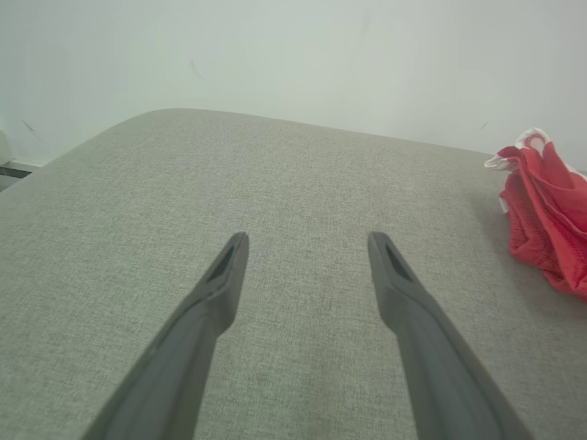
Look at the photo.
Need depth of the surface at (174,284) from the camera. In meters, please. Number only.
0.20
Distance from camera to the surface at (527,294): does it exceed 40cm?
no
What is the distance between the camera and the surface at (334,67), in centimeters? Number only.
58
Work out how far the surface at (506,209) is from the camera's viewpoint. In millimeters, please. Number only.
275
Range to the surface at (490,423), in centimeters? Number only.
5
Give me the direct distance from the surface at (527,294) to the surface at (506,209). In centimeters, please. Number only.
10
